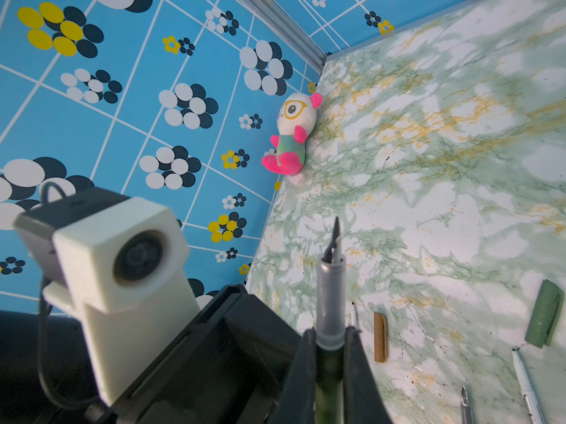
[INFO] point x=67, y=253 distance to camera: 0.088 m.
[INFO] point x=442, y=166 camera distance: 0.300 m.
[INFO] viewer distance to point x=179, y=234: 0.116 m.
[INFO] point x=142, y=190 camera range: 0.595 m.
[INFO] proximity winner point x=290, y=120 vs point x=407, y=127: Point x=407, y=127.
[INFO] depth reading for point x=111, y=36: 0.512 m.
